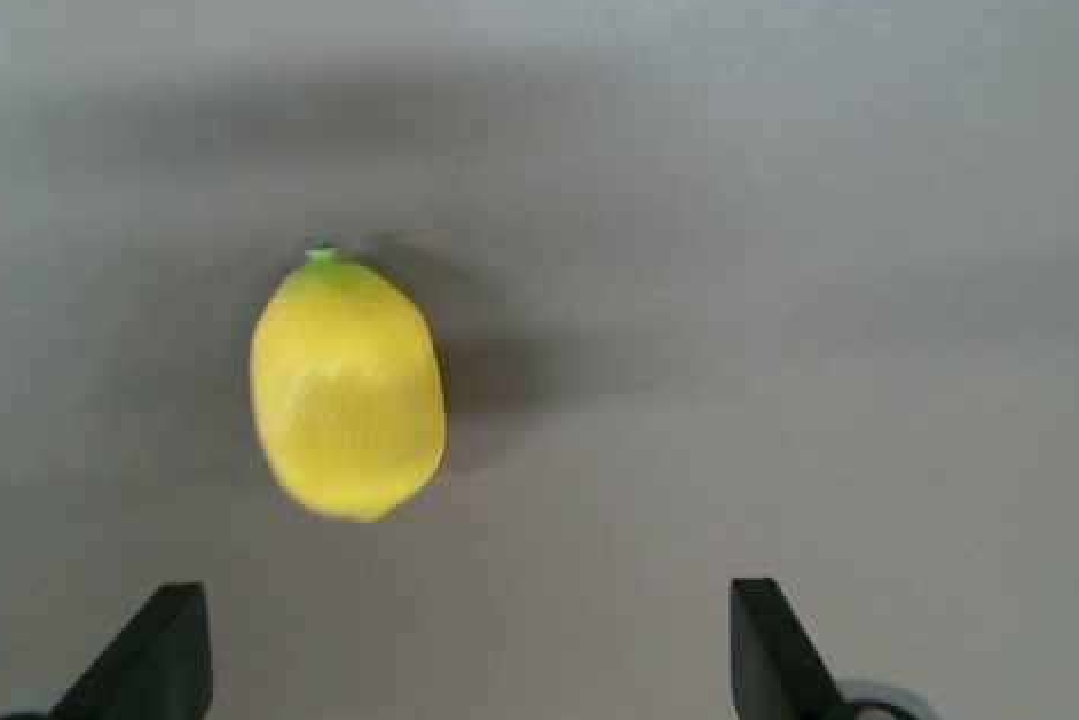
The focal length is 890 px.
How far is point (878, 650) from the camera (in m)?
0.36
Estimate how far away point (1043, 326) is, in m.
0.33
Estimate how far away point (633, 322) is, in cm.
32.6
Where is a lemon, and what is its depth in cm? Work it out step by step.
Pixel: (344, 363)
Edges: (347, 260), (347, 517)
Size in the image = 517 - 260 = 257 px
True size ≈ 8.5 cm
Depth = focal length * true size / size in the image = 890 * 8.5 / 257 = 29.4 cm
